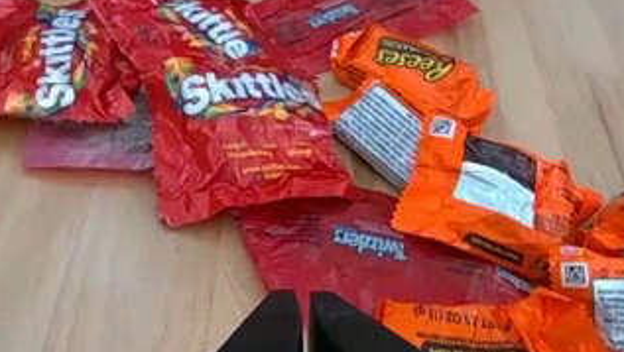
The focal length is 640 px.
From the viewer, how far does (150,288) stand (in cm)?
19.8

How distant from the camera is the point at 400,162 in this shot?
0.241 metres

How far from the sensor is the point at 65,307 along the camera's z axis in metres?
0.186

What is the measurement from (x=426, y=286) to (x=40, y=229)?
129 millimetres

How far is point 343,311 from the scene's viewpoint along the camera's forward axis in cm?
9.6

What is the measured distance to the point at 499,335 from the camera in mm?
197

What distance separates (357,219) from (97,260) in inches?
3.53

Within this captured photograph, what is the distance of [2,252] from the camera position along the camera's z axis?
0.193 m

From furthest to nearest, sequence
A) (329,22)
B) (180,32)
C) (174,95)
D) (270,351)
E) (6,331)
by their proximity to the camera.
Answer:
1. (329,22)
2. (180,32)
3. (174,95)
4. (6,331)
5. (270,351)

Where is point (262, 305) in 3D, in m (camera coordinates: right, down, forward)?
(-0.008, 0.020, 0.098)

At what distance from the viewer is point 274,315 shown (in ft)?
0.304

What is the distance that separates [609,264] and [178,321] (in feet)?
0.476

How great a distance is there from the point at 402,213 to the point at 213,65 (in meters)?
0.089

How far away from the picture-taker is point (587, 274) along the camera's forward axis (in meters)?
0.221

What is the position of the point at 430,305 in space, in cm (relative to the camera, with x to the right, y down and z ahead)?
(3.6, 4.1, 20.2)

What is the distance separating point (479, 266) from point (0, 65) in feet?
0.619

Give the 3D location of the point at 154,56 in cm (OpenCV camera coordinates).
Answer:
(-6.1, -4.6, 24.4)

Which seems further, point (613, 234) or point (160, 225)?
point (613, 234)

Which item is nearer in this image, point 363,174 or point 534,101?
point 363,174

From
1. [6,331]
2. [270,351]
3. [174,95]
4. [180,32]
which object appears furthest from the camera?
[180,32]

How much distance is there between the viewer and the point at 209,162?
0.219 m

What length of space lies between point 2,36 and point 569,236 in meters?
0.225

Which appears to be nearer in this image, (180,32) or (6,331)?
(6,331)
